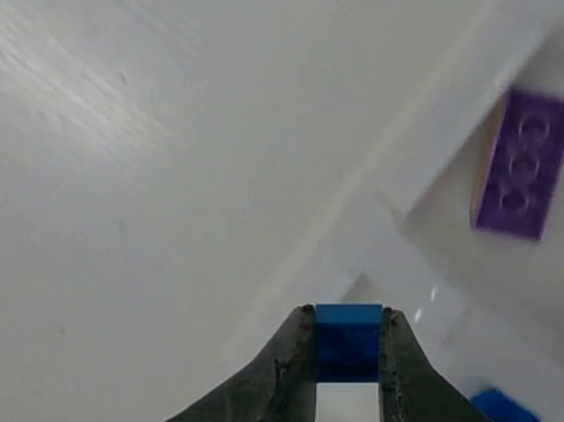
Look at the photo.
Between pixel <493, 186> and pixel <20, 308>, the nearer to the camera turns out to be pixel <493, 186>.
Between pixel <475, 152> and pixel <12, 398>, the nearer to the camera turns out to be pixel <475, 152>.
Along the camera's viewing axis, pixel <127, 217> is 315 mm out.
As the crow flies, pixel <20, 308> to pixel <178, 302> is 78 mm.
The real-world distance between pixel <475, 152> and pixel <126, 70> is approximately 161 mm.
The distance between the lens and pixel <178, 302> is 321 mm.
